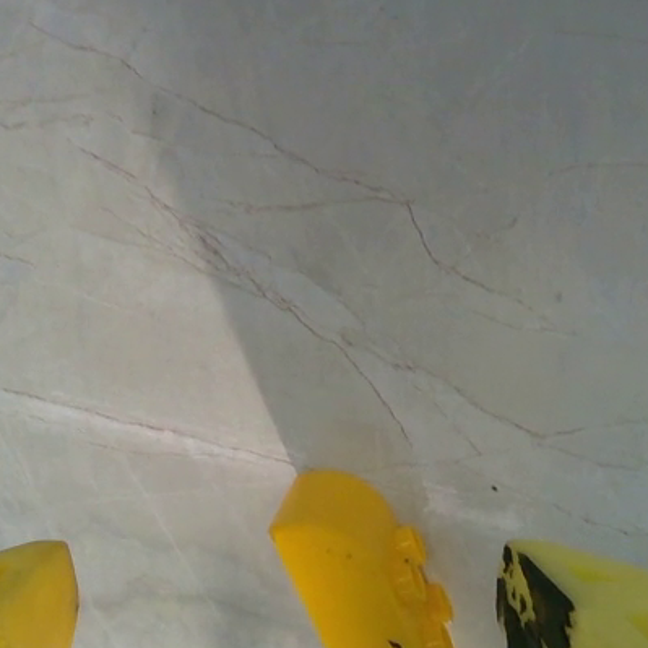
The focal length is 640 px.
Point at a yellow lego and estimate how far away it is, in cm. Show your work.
Location: (353, 562)
Edge pixels: (314, 624), (423, 572)
Size in pixels = sqrt((423 - 314)**2 + (624 - 572)**2) = 121 px
Actual size ~ 2.7 cm
Depth = focal length * actual size / size in pixels = 640 * 2.7 / 121 = 14.3 cm
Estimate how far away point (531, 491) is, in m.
0.151
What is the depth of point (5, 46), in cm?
16.4
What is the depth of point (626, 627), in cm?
6.5
